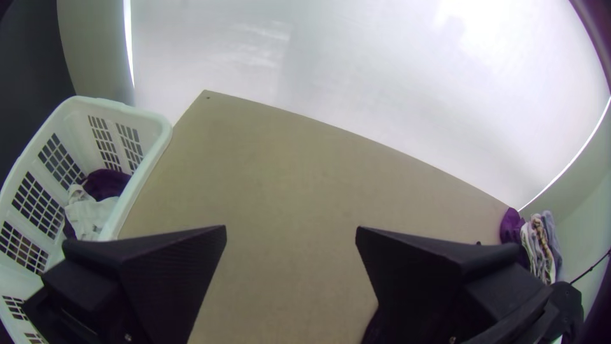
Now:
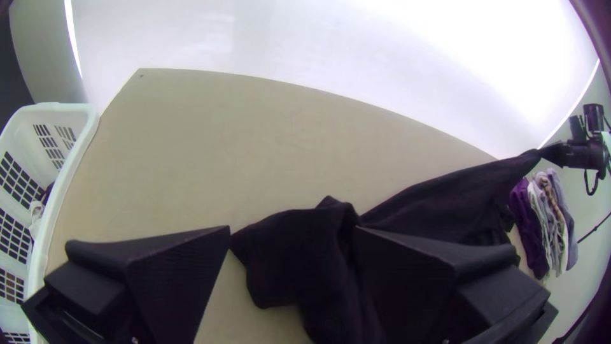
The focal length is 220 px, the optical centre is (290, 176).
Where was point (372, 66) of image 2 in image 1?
[396, 114]
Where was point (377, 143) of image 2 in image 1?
[393, 182]
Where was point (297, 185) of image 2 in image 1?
[333, 208]
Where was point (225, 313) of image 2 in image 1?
[277, 292]
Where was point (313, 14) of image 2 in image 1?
[354, 66]
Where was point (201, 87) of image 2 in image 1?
[261, 119]
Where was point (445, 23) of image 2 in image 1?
[462, 80]
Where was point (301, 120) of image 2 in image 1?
[339, 158]
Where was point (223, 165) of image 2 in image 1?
[281, 187]
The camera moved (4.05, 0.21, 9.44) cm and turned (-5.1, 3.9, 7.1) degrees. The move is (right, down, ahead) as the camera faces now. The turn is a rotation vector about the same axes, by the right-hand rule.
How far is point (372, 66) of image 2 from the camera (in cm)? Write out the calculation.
Match in image 1: (396, 114)
Lens distortion: too large to triangulate
Depth ~ 41.8 cm
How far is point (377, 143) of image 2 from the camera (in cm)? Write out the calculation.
Match in image 1: (393, 182)
Lens distortion: too large to triangulate
Depth ~ 31.9 cm
